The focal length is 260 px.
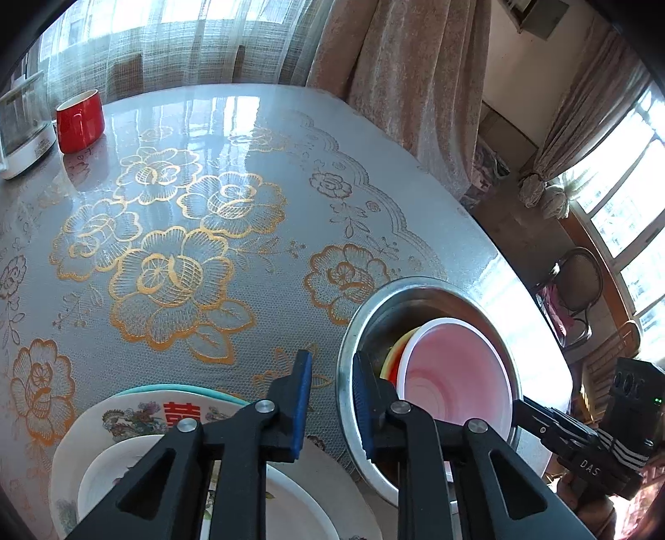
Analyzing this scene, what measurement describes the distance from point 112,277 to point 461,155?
147.2 centimetres

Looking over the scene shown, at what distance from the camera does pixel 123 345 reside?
0.452ft

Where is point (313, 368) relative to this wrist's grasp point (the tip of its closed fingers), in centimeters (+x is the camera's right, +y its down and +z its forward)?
(-1.2, 2.3, 5.2)

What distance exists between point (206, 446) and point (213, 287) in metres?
0.147

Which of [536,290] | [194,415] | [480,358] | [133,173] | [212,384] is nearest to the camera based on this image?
[194,415]

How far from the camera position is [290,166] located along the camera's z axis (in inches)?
12.01

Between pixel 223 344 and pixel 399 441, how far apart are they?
0.464ft

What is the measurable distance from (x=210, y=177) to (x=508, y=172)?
6.764 ft

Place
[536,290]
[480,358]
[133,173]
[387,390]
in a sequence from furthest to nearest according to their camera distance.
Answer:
[536,290], [133,173], [480,358], [387,390]

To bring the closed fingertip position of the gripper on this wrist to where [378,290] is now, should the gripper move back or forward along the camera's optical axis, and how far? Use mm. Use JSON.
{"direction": "forward", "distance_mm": 39}

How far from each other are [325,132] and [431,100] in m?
0.720

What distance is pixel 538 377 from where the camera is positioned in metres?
0.268

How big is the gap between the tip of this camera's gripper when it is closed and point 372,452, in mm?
68

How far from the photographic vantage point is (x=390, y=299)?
0.170 m

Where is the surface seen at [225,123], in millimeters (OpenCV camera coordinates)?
(-171, -274, 327)

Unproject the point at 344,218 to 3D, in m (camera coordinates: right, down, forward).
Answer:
(0.017, -0.081, 0.281)

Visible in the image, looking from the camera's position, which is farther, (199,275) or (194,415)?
(199,275)

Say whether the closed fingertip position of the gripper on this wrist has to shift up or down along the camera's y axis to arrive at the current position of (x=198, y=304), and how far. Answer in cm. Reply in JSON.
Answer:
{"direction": "up", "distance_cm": 2.4}

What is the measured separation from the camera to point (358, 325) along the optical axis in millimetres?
149

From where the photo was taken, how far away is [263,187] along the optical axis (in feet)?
0.876

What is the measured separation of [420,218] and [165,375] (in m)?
0.352

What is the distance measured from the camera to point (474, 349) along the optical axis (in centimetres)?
17.8

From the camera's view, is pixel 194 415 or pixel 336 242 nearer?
pixel 194 415

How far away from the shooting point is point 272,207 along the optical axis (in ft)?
0.835

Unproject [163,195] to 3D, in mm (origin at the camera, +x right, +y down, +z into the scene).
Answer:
(-177, -101, 216)

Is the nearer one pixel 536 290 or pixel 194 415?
pixel 194 415

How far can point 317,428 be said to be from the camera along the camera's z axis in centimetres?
15.9
